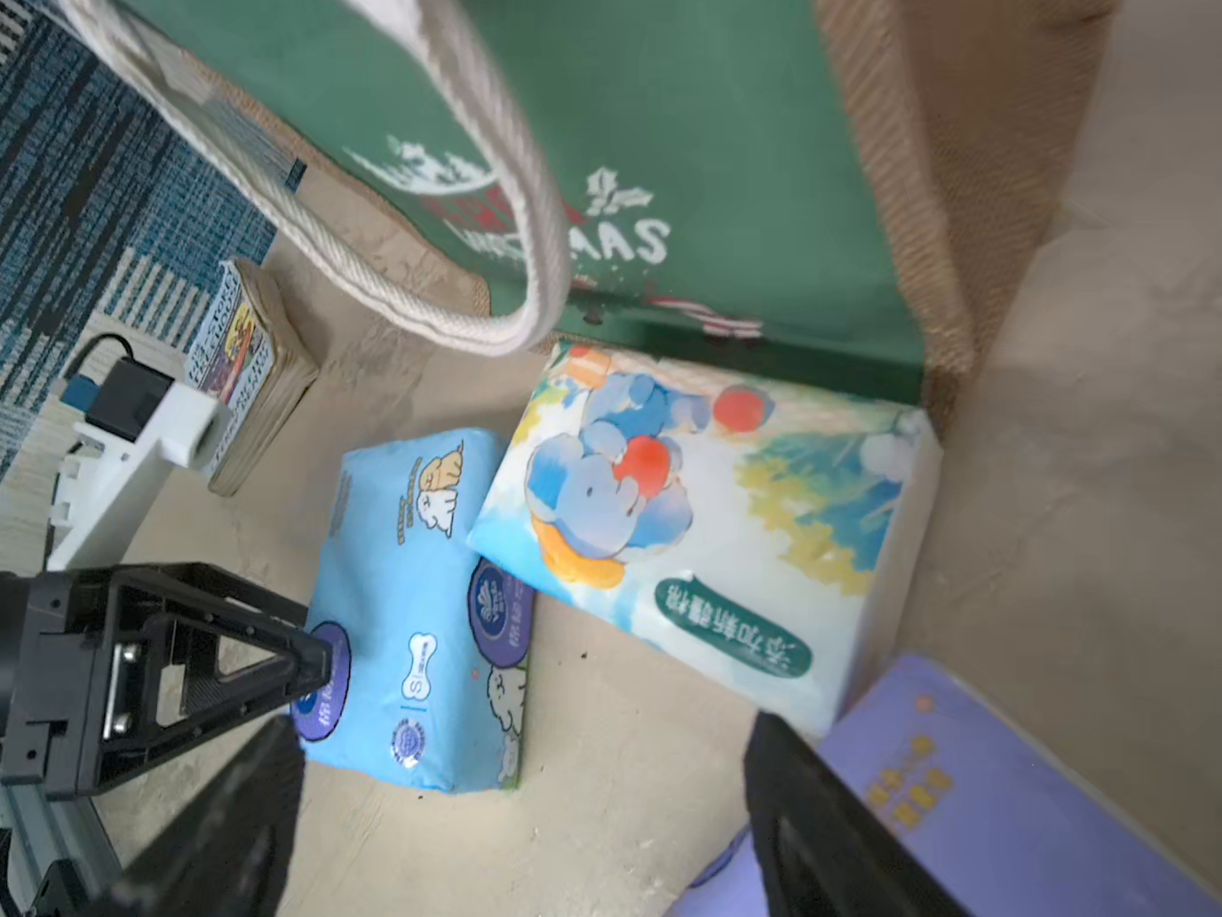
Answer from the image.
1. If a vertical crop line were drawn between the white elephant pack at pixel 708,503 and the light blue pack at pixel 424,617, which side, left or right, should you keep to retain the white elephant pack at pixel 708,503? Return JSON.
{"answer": "right"}
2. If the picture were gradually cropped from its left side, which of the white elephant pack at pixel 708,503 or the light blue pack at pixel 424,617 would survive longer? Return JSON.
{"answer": "the white elephant pack"}
